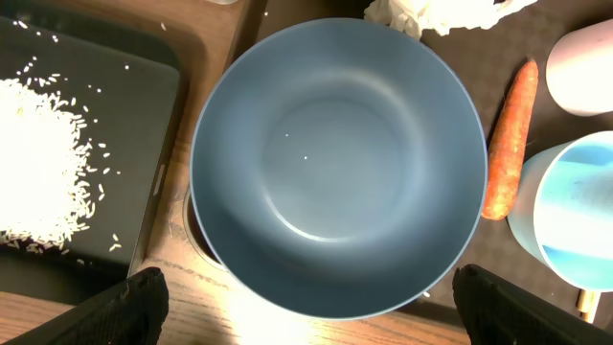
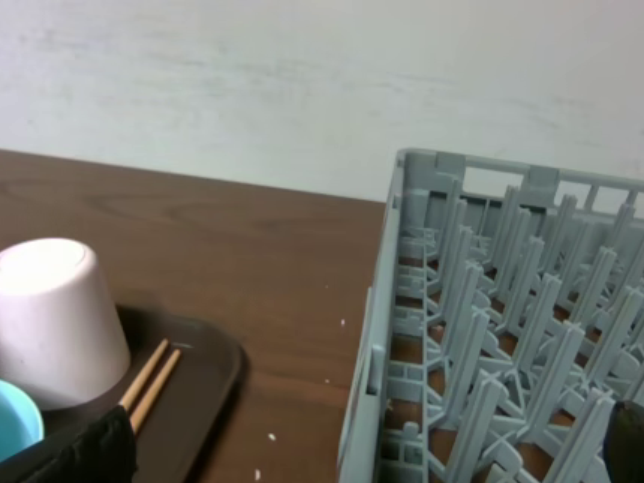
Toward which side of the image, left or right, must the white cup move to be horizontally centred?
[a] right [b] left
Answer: a
